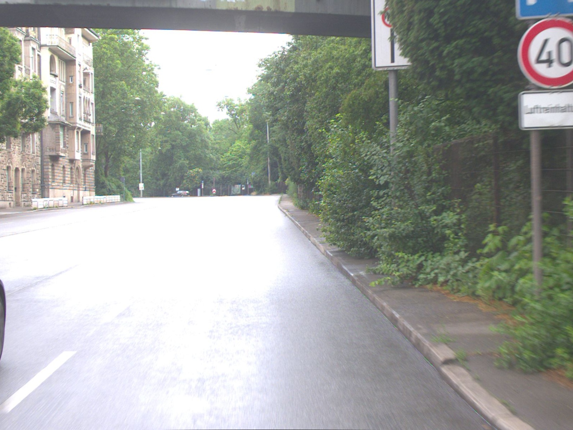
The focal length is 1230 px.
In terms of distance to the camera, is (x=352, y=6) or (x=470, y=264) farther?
(x=352, y=6)

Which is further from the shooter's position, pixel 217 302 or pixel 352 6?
pixel 352 6

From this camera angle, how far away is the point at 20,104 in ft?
255

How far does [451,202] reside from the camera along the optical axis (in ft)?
57.6

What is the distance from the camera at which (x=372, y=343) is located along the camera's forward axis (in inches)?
489

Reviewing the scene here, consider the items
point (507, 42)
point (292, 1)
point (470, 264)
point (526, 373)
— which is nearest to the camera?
point (526, 373)

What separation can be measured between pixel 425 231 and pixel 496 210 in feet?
9.26

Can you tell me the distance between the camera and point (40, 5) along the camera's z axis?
21.1 m

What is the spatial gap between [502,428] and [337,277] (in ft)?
42.7

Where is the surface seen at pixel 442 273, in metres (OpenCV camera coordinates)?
(2.04, 0.76, 16.11)

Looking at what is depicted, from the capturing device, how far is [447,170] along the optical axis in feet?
57.4

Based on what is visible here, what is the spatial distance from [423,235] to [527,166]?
4341mm

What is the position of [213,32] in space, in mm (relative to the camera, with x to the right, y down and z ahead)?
(-1434, -3563, 24037)

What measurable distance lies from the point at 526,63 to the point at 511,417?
3.34 meters

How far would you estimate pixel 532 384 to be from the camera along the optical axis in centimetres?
967

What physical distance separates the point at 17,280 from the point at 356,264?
6.03 metres

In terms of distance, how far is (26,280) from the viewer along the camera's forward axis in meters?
20.6

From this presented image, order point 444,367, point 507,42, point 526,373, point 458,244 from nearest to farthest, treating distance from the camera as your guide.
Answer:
point 526,373 → point 444,367 → point 507,42 → point 458,244

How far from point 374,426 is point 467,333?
13.3ft

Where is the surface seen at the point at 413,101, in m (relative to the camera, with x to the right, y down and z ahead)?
(2.15, -1.90, 20.80)

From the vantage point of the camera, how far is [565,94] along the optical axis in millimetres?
10397

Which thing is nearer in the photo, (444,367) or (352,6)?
(444,367)

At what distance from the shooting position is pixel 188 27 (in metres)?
23.5
